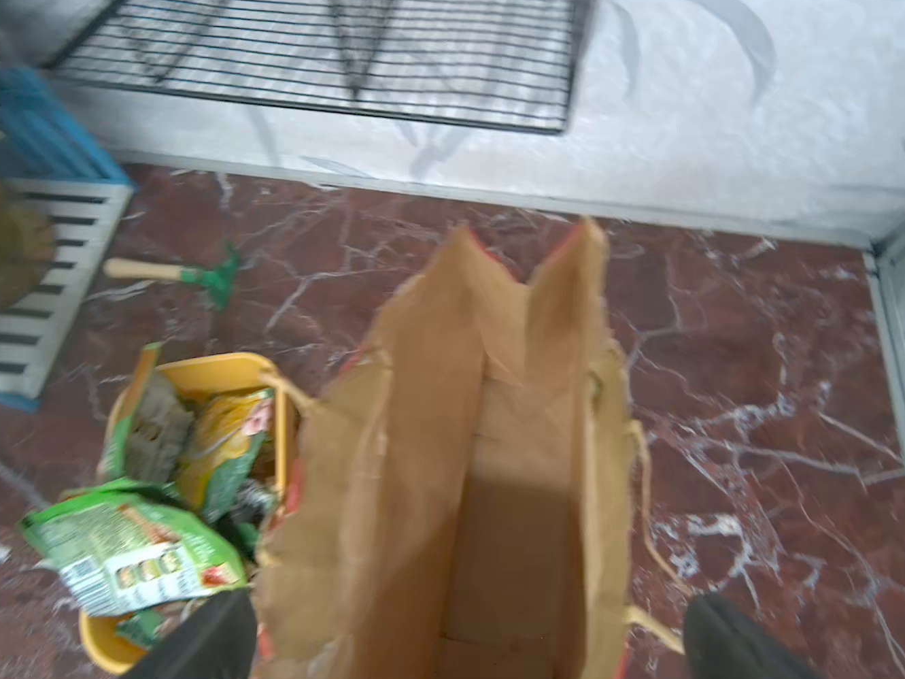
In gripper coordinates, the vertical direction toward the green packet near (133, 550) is down.
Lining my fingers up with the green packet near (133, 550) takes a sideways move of 27.2 centimetres to the left.
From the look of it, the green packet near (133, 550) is 37.2 centimetres from the camera.
